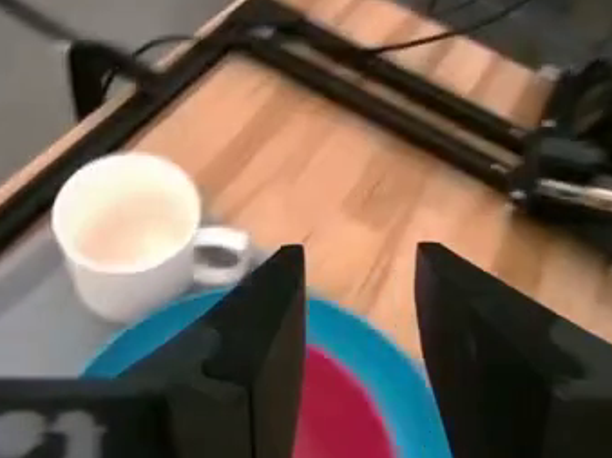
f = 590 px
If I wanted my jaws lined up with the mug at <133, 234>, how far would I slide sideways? Left 11.8 cm
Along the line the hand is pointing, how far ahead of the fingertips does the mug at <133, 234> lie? Around 21.6 cm
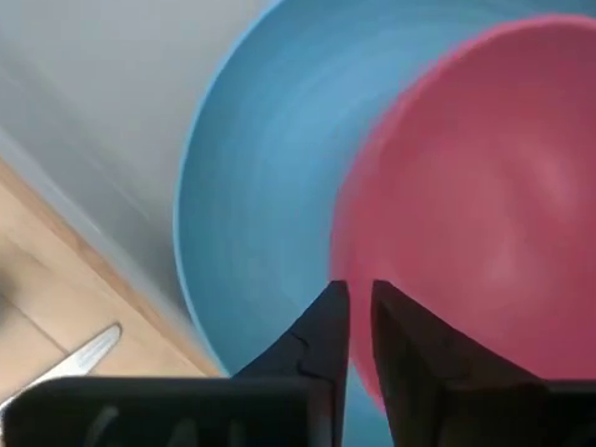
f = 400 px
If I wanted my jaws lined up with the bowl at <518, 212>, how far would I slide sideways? Right 8.1 cm
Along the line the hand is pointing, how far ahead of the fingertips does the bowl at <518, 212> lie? Around 8.1 cm
